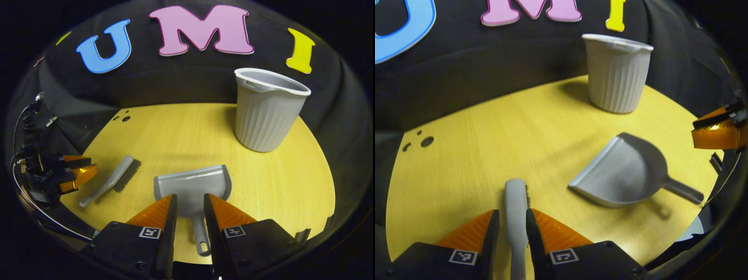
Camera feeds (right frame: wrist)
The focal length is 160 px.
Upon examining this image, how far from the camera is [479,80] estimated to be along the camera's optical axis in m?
0.427

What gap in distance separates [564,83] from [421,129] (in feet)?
2.034

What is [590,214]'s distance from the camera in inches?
10.79

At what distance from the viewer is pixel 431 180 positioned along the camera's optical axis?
0.278 metres

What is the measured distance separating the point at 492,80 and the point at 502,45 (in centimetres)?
14.2

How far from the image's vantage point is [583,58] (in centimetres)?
58.7

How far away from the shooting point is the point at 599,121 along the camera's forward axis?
0.475 metres

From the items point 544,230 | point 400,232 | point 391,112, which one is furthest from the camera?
point 391,112

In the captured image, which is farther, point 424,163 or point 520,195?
point 424,163

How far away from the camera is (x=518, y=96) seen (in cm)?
55.9

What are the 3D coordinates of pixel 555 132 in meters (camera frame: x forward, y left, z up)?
(0.432, 0.014, 0.024)

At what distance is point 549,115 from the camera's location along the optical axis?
18.98 inches

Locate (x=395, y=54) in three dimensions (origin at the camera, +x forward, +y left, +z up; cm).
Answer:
(17.5, 40.5, 27.6)

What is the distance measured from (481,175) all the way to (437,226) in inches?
6.69

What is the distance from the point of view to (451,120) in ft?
1.462

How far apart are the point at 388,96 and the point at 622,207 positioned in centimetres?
70.5

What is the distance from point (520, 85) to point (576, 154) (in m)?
0.364

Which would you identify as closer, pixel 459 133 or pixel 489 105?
pixel 459 133

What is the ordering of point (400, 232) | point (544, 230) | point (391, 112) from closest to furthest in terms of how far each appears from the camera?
point (544, 230)
point (400, 232)
point (391, 112)

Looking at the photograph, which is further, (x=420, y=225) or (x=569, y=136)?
(x=569, y=136)

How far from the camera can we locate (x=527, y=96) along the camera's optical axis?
1.847 ft

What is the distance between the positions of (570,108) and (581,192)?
1.045 feet

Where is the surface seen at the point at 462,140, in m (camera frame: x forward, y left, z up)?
(0.383, 0.279, -0.002)
